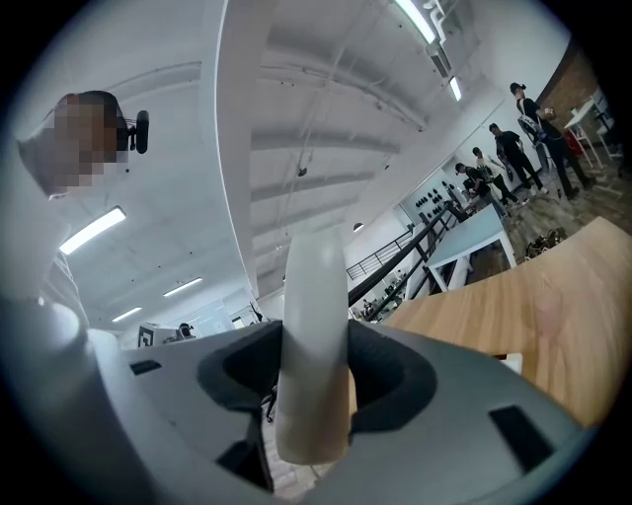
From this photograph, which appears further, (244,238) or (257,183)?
(257,183)

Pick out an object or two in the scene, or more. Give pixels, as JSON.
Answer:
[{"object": "handset", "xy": [314, 336]}]

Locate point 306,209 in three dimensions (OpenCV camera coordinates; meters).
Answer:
(-0.333, -1.422, 5.358)

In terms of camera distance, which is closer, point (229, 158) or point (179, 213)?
point (229, 158)

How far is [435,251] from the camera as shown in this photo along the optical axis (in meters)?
1.45

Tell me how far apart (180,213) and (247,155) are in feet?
9.23

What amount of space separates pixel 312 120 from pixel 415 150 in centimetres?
426.6

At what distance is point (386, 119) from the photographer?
290.8 cm

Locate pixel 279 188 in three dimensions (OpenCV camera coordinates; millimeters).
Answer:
(-916, -1526, 3621)

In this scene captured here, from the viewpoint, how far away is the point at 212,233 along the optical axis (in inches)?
139.81

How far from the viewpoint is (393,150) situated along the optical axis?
14.715 ft

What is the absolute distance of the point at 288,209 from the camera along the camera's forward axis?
15.514 ft

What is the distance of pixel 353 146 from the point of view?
3.35m

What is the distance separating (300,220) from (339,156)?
9.047ft

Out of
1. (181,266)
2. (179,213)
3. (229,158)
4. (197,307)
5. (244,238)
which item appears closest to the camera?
(229,158)

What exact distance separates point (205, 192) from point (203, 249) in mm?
2070

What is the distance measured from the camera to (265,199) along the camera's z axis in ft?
11.82

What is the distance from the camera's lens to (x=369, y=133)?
10.668ft
